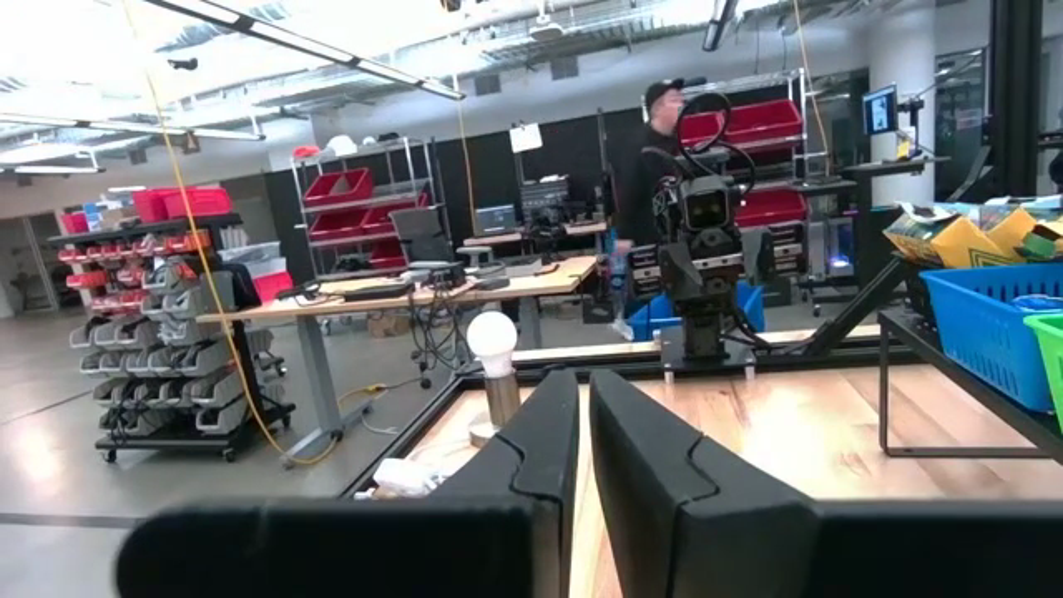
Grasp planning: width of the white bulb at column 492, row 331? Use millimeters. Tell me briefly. Measured across, the white bulb at column 492, row 331 comes to 52 millimeters.
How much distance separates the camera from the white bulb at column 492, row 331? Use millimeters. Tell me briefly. The camera is separated from the white bulb at column 492, row 331 by 624 millimeters.
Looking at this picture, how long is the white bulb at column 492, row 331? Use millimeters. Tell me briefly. Taking its longest dimension, the white bulb at column 492, row 331 measures about 78 millimeters.
